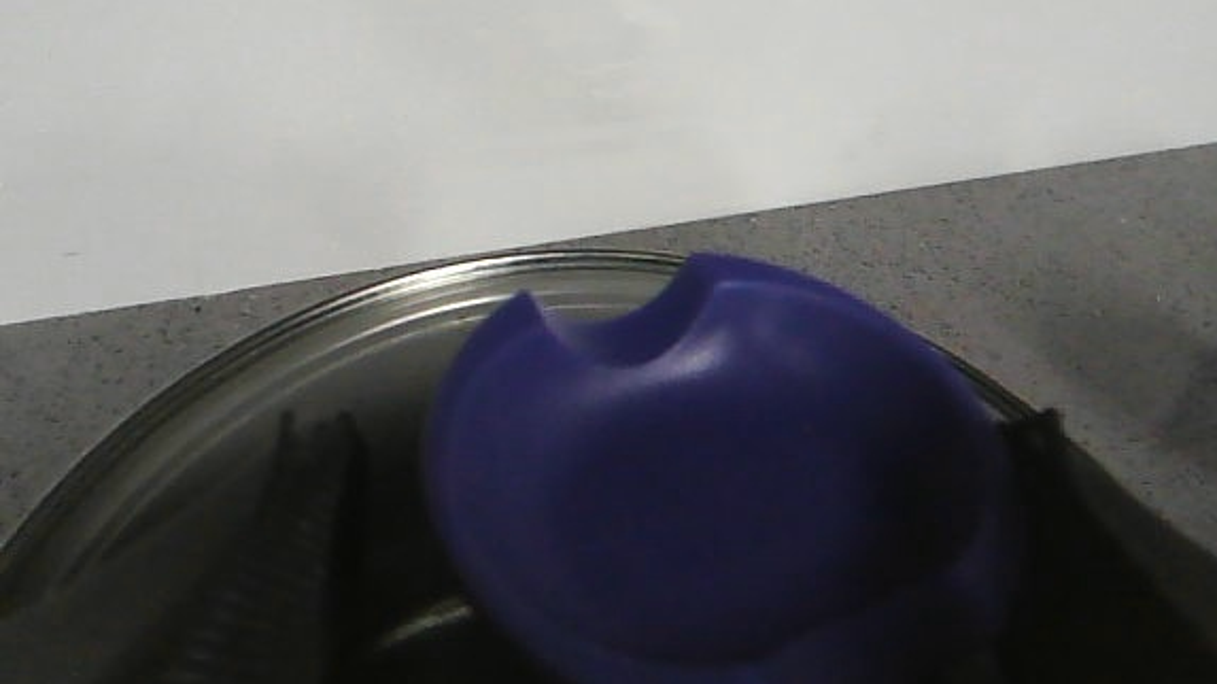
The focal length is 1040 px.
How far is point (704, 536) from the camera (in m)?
0.106
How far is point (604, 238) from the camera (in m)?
0.439
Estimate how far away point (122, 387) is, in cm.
33.9
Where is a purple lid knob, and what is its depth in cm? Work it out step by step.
Position in the image: (725, 498)
Edge pixels: (458, 564), (999, 441)
Size in pixels = sqrt((999 - 458)**2 + (564 - 441)**2) = 555 px
Physical size ~ 5.5 cm
Depth = focal length * physical size / size in pixels = 1040 * 5.5 / 555 = 10.3 cm
